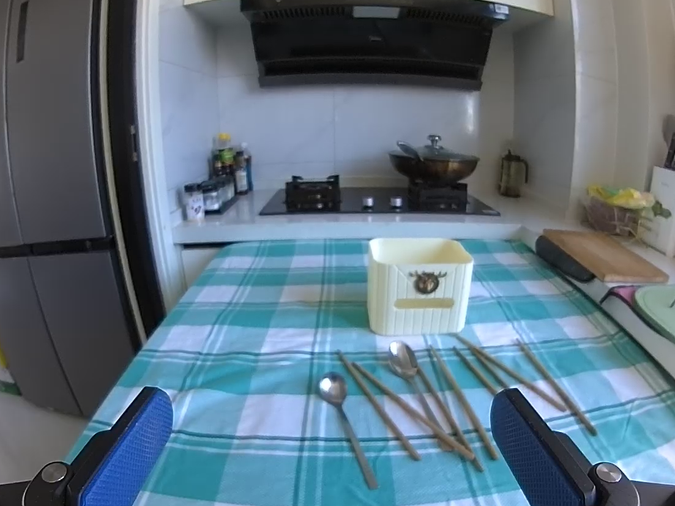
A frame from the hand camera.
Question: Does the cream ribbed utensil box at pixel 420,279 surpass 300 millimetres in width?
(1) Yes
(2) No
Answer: 2

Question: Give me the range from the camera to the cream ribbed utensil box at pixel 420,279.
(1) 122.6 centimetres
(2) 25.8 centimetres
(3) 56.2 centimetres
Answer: 3

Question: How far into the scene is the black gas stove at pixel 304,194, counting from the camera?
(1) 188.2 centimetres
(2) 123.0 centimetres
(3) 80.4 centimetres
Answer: 2

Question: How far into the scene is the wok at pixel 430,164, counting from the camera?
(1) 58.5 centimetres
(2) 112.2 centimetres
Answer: 2

